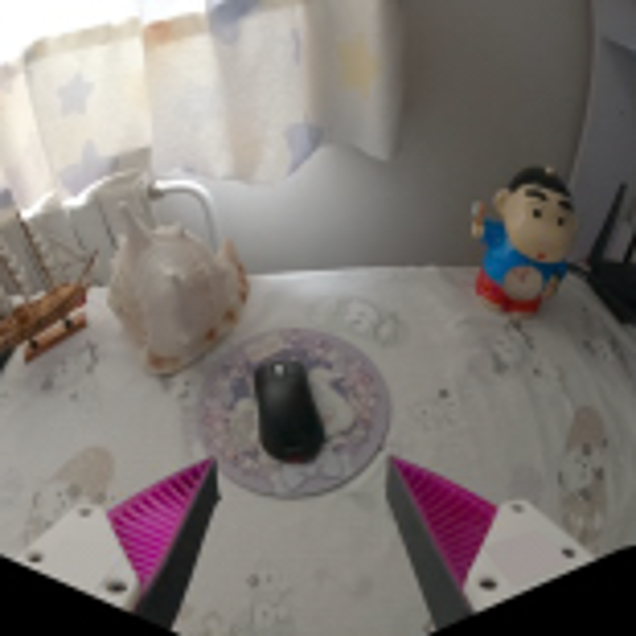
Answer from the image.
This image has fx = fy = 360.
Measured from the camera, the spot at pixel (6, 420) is 35cm away.
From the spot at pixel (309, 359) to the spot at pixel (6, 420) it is 46cm.
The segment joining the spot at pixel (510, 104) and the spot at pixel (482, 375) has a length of 56cm.
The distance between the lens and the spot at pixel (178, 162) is 57cm.
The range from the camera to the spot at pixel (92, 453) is 34cm.
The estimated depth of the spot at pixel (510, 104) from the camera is 55cm.
